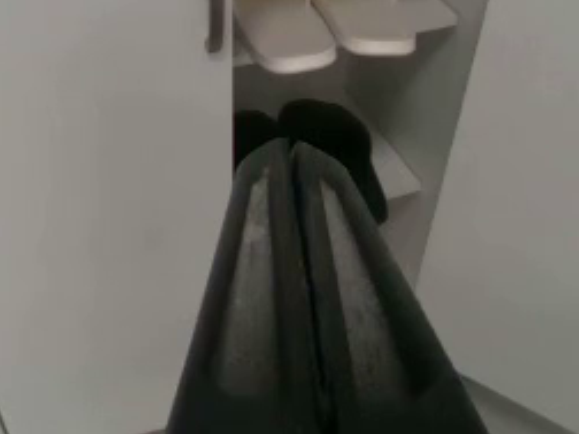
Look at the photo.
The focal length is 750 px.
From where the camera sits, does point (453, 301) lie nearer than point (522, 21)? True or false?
False

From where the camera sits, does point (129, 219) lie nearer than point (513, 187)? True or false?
True

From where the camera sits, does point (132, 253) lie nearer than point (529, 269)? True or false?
True

